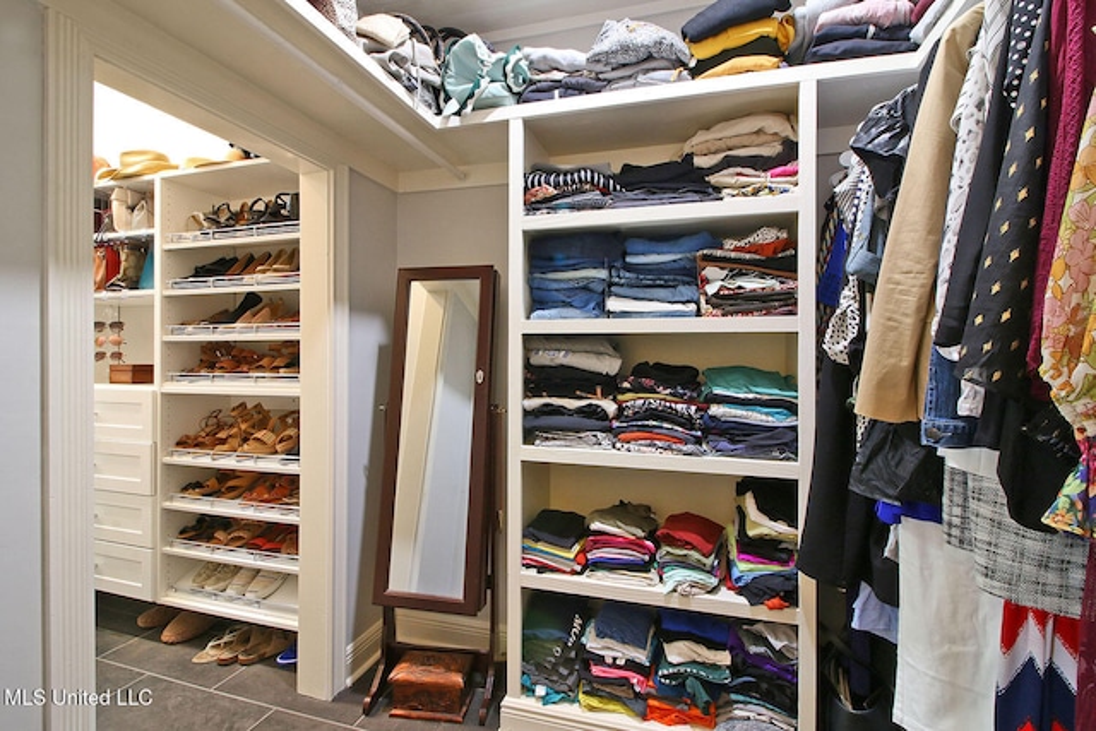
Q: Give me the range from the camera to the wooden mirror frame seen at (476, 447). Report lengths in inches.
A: It's 78.4 inches away.
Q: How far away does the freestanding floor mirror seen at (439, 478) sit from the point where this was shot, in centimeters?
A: Close to 204.9 centimeters.
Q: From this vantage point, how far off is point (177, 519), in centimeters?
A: 238.4 centimeters from the camera.
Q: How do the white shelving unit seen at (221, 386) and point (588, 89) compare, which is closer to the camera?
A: Closer: point (588, 89)
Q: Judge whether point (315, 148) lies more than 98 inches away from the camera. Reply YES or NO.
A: NO
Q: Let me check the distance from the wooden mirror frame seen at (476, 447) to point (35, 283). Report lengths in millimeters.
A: It's about 1236 millimeters.
